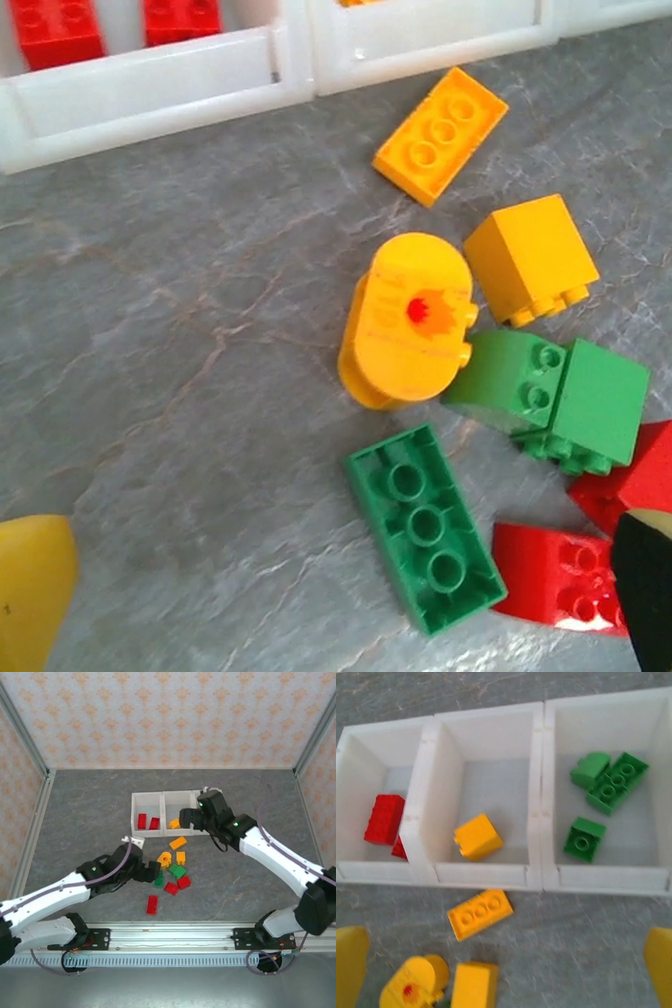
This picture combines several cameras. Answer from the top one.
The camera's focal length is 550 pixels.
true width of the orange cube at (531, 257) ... 1.7 in
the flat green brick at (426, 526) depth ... 7.5 in
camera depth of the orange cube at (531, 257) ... 8.2 in
